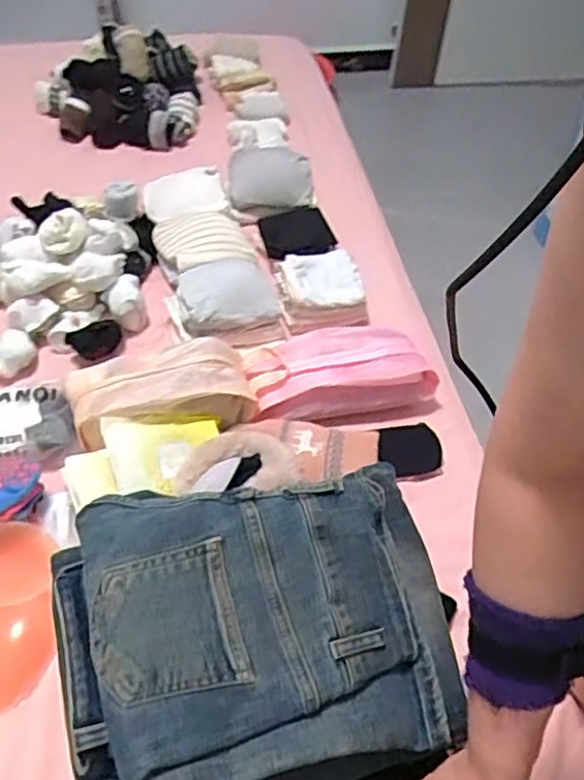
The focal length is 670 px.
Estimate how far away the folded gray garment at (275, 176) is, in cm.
110.8
